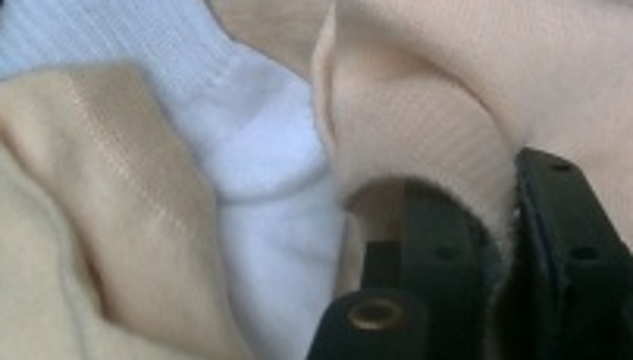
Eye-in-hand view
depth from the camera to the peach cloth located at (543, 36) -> Somewhere near 111 mm.
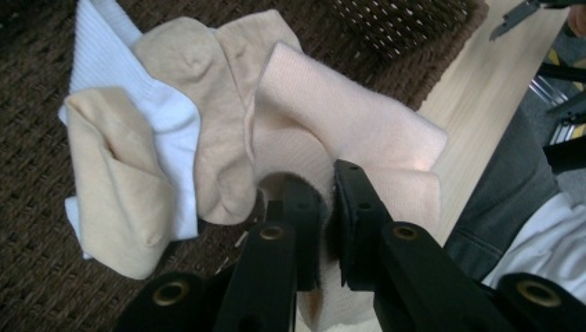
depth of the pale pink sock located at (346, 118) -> Somewhere near 120 mm.
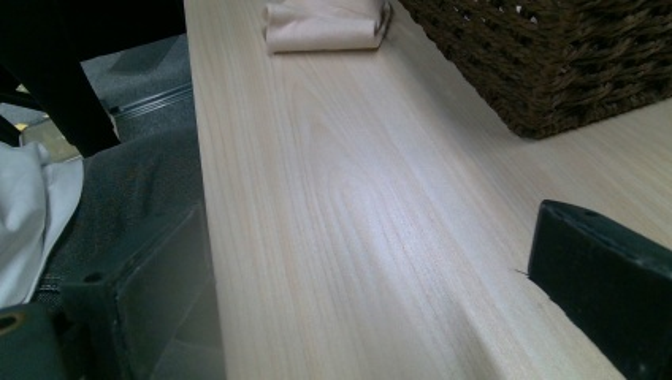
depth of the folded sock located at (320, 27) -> Somewhere near 246 mm.
